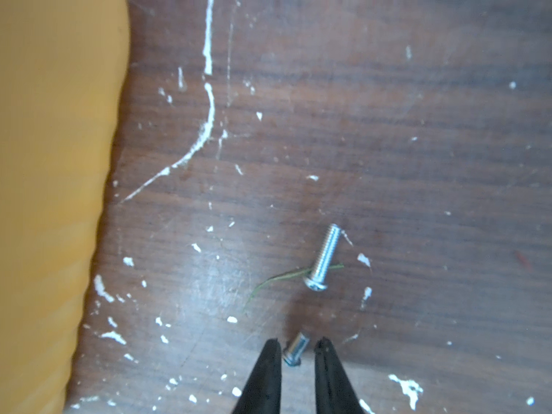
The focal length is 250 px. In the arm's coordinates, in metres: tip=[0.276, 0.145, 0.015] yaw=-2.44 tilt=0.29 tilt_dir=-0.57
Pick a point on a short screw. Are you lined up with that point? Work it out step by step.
Short screw: pixel (293, 351)
Where the gripper would land: (296, 344)
Offset right in the image ≈ -0.001 m
Offset up in the image ≈ -0.003 m
Image right, in the arm's axes = (cos(yaw), sin(yaw)) = (cos(-2.44), sin(-2.44)) = (-0.764, -0.645)
Image up, in the arm's axes = (-sin(yaw), cos(yaw)) = (0.645, -0.764)
Move = offset right · image right + offset up · image up = -0.001 · (-0.764, -0.645) + (-0.003) · (0.645, -0.764) = (-0.001, 0.003) m
New position = tip + move = (0.276, 0.145) + (-0.001, 0.003) = (0.275, 0.148) m
Length of the move = √((-0.001)² + 0.003²) = 0.003 m
Lined up (within 0.02 m)? 0.003 < 0.02, so yes
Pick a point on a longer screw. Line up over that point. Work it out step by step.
Longer screw: pixel (323, 260)
Where the gripper would land: (296, 344)
Offset right in the image ≈ 0.010 m
Offset up in the image ≈ 0.036 m
Image right, in the arm's axes = (cos(yaw), sin(yaw)) = (cos(-2.44), sin(-2.44)) = (-0.764, -0.645)
Image up, in the arm's axes = (-sin(yaw), cos(yaw)) = (0.645, -0.764)
Move = offset right · image right + offset up · image up = 0.010 · (-0.764, -0.645) + 0.036 · (0.645, -0.764) = (0.016, -0.034) m
New position = tip + move = (0.276, 0.145) + (0.016, -0.034) = (0.292, 0.111) m
Length of the move = √(0.016² + (-0.034)²) = 0.038 m
Already lined up (within 0.02 m)? 0.038 ≥ 0.02, so no
